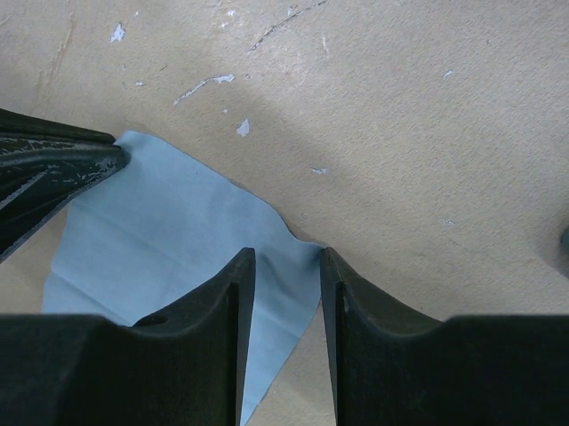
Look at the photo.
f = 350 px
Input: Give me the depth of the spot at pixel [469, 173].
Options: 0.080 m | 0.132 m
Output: 0.132 m
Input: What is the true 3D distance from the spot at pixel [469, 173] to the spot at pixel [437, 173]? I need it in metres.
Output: 0.011 m.
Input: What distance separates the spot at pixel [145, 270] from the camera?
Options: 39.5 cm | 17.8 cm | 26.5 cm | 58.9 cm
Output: 17.8 cm
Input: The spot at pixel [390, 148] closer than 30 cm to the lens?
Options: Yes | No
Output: Yes
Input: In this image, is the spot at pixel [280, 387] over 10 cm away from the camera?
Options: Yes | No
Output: Yes
